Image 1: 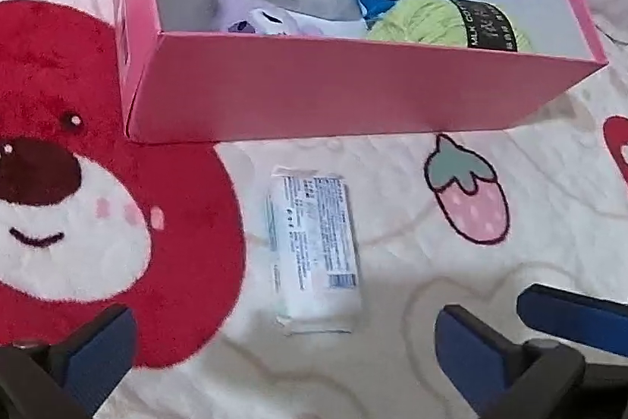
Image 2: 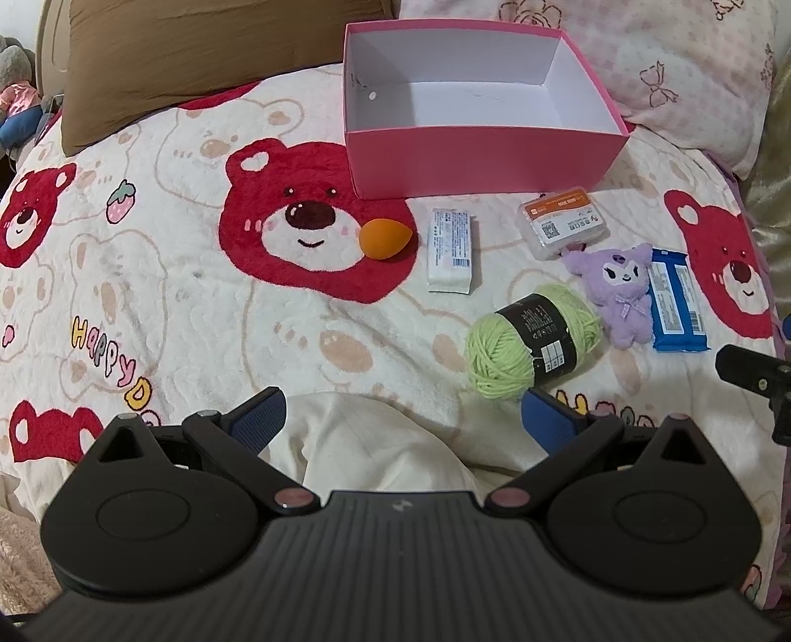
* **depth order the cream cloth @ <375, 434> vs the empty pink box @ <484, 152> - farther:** The empty pink box
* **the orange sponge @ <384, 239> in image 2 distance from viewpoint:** 348 millimeters
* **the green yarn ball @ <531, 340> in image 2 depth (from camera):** 290 millimeters
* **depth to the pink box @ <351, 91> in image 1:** 294 millimeters
